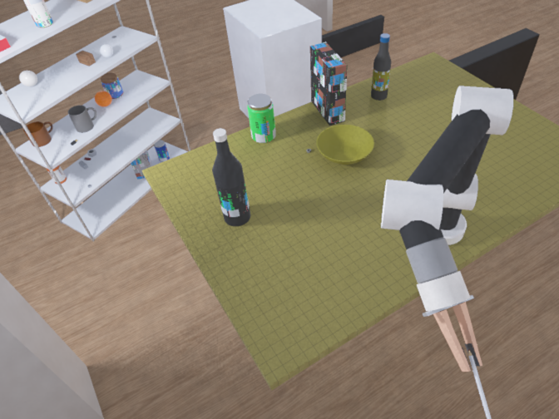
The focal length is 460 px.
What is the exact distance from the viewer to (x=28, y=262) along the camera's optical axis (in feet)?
7.81

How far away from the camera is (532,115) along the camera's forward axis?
60.05 inches

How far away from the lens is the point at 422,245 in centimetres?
77.1

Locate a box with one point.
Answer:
(328, 83)

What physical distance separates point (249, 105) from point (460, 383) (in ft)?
4.45

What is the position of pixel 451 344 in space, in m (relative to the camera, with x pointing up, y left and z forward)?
(-0.229, -0.290, 0.762)

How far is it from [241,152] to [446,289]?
908 mm

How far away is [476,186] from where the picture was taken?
1.07 m

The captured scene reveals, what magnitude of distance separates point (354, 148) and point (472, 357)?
842mm

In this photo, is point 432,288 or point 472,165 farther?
point 472,165

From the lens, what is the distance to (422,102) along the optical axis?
161.6 cm

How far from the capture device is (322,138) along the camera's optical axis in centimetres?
146.4

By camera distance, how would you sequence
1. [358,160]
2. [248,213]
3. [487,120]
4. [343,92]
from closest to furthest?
[487,120] < [248,213] < [358,160] < [343,92]

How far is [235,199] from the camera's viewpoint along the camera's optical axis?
3.972 ft

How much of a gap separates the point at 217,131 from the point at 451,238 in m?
0.65

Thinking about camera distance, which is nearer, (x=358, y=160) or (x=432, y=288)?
(x=432, y=288)

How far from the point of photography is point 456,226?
3.892 feet

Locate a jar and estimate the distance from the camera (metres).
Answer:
(261, 118), 1.444 metres

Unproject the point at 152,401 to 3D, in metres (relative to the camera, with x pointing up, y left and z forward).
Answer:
(-0.766, 0.504, 1.854)

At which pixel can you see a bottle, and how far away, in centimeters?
(381,70), 155.2 centimeters
